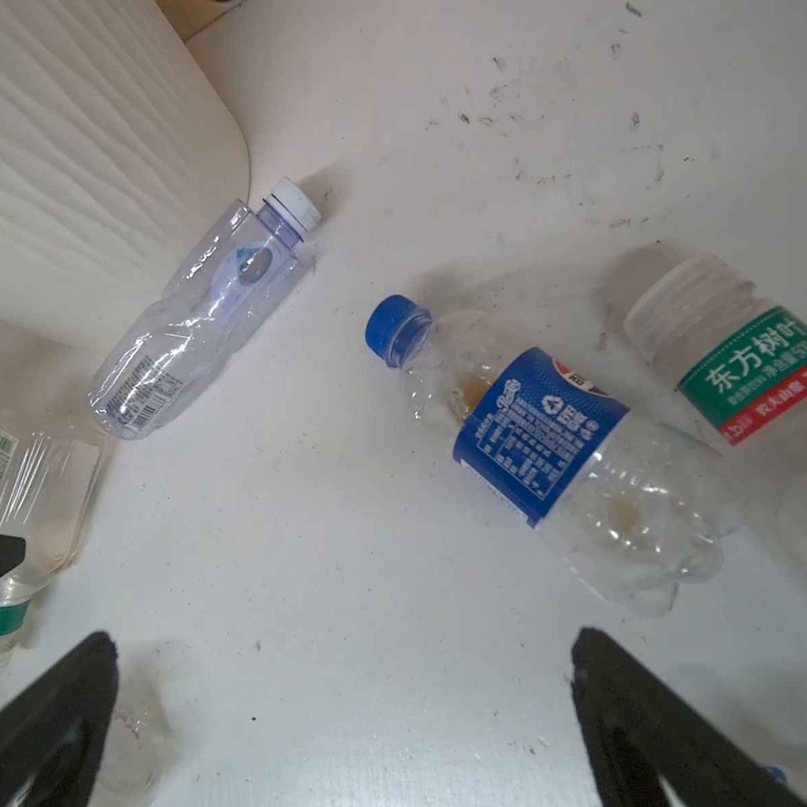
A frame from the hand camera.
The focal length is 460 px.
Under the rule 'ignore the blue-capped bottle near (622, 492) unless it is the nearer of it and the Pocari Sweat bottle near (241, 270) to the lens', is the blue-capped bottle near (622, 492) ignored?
no
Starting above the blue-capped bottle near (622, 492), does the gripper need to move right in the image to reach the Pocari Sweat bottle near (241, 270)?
no
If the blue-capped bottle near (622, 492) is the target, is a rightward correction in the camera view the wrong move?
no
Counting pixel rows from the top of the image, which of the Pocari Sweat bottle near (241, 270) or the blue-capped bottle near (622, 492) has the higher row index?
the blue-capped bottle
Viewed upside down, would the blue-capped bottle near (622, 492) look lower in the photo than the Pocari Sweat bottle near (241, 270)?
no
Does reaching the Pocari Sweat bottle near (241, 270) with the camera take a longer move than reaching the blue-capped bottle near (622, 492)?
yes
